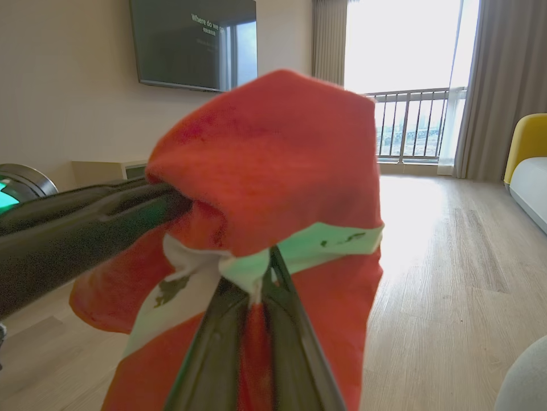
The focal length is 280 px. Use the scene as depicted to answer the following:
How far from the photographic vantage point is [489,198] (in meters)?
2.274

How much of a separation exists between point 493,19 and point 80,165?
11.701 feet

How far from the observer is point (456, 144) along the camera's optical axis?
3.065 metres

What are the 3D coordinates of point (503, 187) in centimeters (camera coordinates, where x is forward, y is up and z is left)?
(257.7, 15.7, -202.0)

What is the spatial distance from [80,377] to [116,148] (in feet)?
3.563

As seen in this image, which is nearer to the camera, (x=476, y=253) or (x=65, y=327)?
(x=65, y=327)

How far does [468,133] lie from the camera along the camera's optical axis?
2.957m

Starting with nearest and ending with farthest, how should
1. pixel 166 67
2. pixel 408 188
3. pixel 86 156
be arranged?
1. pixel 86 156
2. pixel 166 67
3. pixel 408 188

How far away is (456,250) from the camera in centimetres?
141.8

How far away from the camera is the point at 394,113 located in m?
3.330

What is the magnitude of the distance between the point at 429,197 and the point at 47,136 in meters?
2.513

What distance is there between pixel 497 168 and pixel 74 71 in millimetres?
3573

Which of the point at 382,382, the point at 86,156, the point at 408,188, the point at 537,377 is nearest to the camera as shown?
the point at 537,377

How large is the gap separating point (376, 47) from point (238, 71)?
1.950 meters

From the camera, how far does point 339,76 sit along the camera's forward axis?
128.63 inches

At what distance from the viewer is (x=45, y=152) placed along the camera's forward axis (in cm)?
114.6

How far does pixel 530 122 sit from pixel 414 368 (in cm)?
229.3

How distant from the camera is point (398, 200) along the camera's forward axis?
227.0cm

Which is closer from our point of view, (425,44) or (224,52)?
(224,52)

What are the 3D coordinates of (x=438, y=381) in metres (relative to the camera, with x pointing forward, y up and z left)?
(0.721, -0.439, -0.411)

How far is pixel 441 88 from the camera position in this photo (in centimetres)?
305.2

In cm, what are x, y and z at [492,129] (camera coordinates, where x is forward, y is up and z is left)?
(286.9, 74.0, -214.4)

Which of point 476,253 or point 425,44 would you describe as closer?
point 476,253
